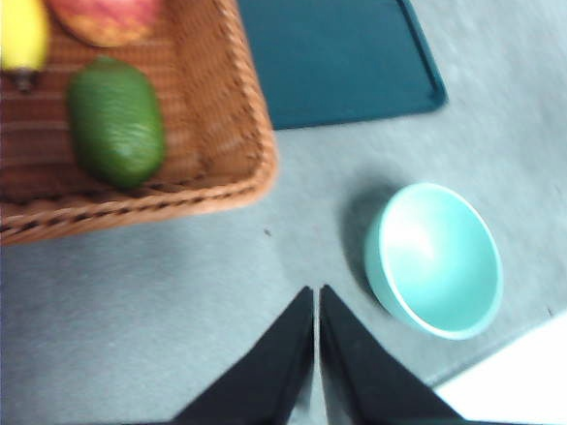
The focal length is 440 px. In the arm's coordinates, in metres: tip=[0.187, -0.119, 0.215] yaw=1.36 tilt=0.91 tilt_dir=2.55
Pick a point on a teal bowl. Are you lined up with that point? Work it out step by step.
Teal bowl: pixel (433, 258)
Going straight down, the gripper lands at: (185, 365)
Error right in the image ≈ 0.214 m
Error up in the image ≈ 0.102 m
Image right, in the arm's axes = (cos(yaw), sin(yaw)) = (cos(1.36), sin(1.36)) = (0.209, 0.978)
Image up, in the arm's axes = (-sin(yaw), cos(yaw)) = (-0.978, 0.209)
Move = error right × image right + error up × image up = 0.214 × (0.209, 0.978) + 0.102 × (-0.978, 0.209) = (-0.055, 0.231) m
Goal = tip + move = (0.187, -0.119) + (-0.055, 0.231) = (0.132, 0.112) m
Distance to move = √((-0.055)² + 0.231²) = 0.237 m
Lined up (within 0.02 m)? 0.237 ≥ 0.02, so no
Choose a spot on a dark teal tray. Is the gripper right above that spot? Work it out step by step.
Dark teal tray: pixel (329, 48)
Going straight down, the gripper lands at: (185, 365)
Error right in the image ≈ 0.099 m
Error up in the image ≈ 0.299 m
Image right, in the arm's axes = (cos(yaw), sin(yaw)) = (cos(1.36), sin(1.36)) = (0.209, 0.978)
Image up, in the arm's axes = (-sin(yaw), cos(yaw)) = (-0.978, 0.209)
Move = error right × image right + error up × image up = 0.099 × (0.209, 0.978) + 0.299 × (-0.978, 0.209) = (-0.272, 0.159) m
Goal = tip + move = (0.187, -0.119) + (-0.272, 0.159) = (-0.085, 0.040) m
Distance to move = √((-0.272)² + 0.159²) = 0.315 m
Lined up (within 0.02 m)? 0.315 ≥ 0.02, so no
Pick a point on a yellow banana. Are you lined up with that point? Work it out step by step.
Yellow banana: pixel (21, 17)
Going straight down, the gripper lands at: (185, 365)
Error right in the image ≈ -0.131 m
Error up in the image ≈ 0.181 m
Image right, in the arm's axes = (cos(yaw), sin(yaw)) = (cos(1.36), sin(1.36)) = (0.209, 0.978)
Image up, in the arm's axes = (-sin(yaw), cos(yaw)) = (-0.978, 0.209)
Move = error right × image right + error up × image up = -0.131 × (0.209, 0.978) + 0.181 × (-0.978, 0.209) = (-0.204, -0.090) m
Goal = tip + move = (0.187, -0.119) + (-0.204, -0.090) = (-0.017, -0.209) m
Distance to move = √((-0.204)² + (-0.090)²) = 0.223 m
Lined up (within 0.02 m)? 0.223 ≥ 0.02, so no
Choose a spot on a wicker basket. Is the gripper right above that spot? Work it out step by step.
Wicker basket: pixel (228, 106)
Going straight down, the gripper lands at: (185, 365)
Error right in the image ≈ -0.002 m
Error up in the image ≈ 0.167 m
Image right, in the arm's axes = (cos(yaw), sin(yaw)) = (cos(1.36), sin(1.36)) = (0.209, 0.978)
Image up, in the arm's axes = (-sin(yaw), cos(yaw)) = (-0.978, 0.209)
Move = error right × image right + error up × image up = -0.002 × (0.209, 0.978) + 0.167 × (-0.978, 0.209) = (-0.164, 0.033) m
Goal = tip + move = (0.187, -0.119) + (-0.164, 0.033) = (0.023, -0.086) m
Distance to move = √((-0.164)² + 0.033²) = 0.167 m
Lined up (within 0.02 m)? 0.167 ≥ 0.02, so no
